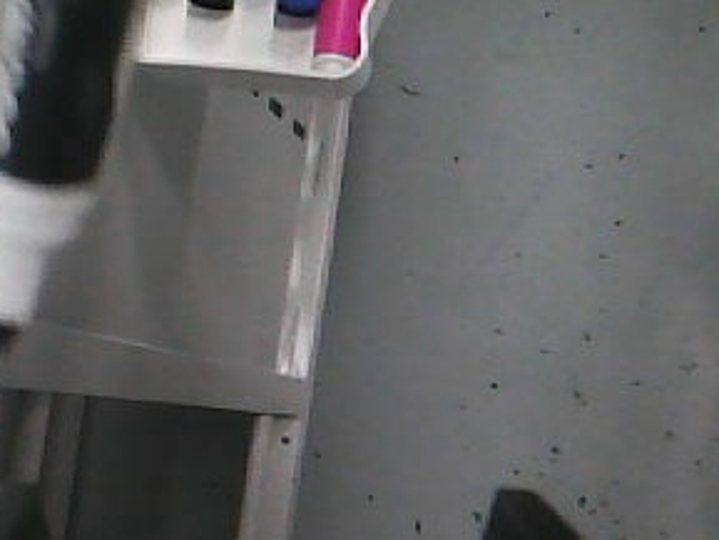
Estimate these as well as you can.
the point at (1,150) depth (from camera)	13.2 centimetres.
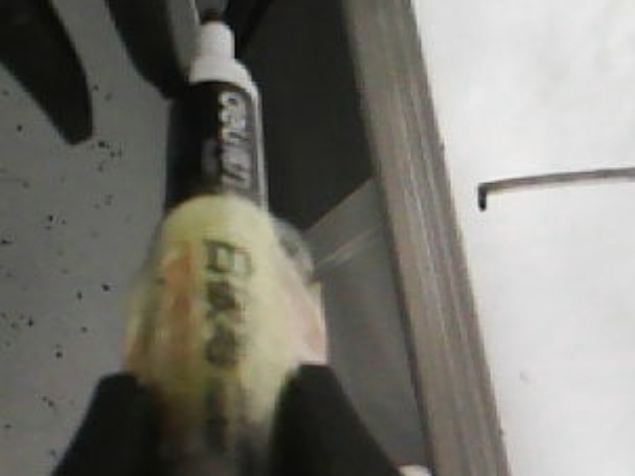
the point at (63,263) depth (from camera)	106.1 centimetres.
